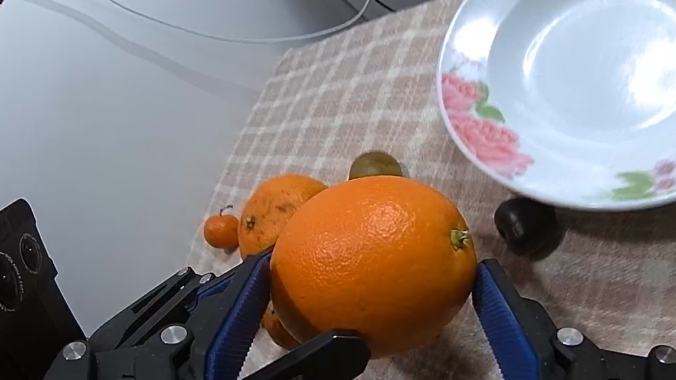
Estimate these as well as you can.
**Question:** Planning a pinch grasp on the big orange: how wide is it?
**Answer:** 0.063 meters

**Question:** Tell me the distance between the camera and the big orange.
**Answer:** 0.095 meters

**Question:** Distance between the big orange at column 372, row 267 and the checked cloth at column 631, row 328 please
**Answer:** 0.097 meters

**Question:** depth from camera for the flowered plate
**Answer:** 0.154 meters

